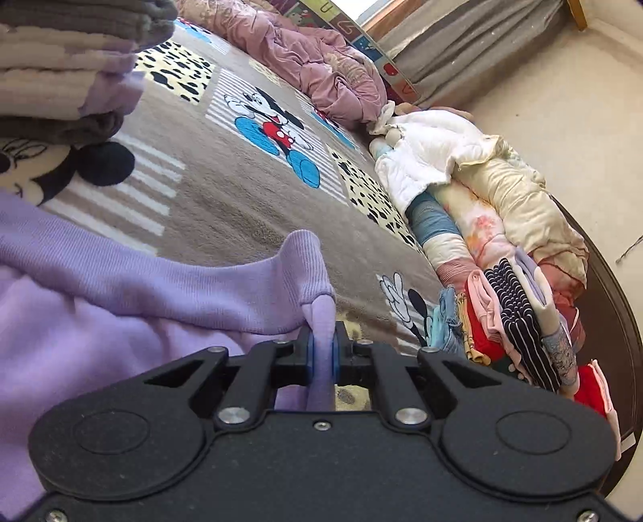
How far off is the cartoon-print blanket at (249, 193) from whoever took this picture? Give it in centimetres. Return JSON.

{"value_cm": 32.0}

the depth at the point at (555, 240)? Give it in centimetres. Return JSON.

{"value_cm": 57.7}

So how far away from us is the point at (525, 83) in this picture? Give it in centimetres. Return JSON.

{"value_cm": 128.6}

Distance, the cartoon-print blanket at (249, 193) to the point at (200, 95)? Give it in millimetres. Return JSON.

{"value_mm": 224}

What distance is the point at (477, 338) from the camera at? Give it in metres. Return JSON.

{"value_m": 0.387}

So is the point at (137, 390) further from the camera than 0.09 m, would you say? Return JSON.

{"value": false}

